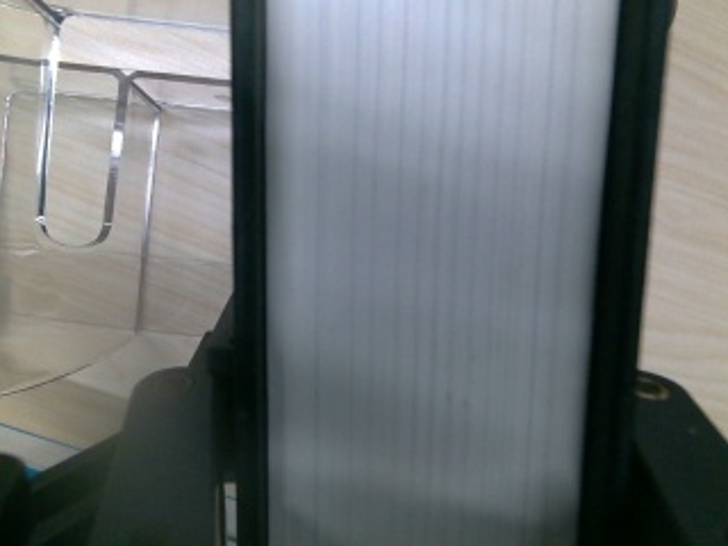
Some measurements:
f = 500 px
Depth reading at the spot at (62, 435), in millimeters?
Maybe 257 millimeters.
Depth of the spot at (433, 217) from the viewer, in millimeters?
The camera is 59 millimeters from the spot at (433, 217).
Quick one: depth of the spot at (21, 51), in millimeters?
238 millimeters.
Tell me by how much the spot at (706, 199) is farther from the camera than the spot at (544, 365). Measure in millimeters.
Depth difference is 213 millimeters.
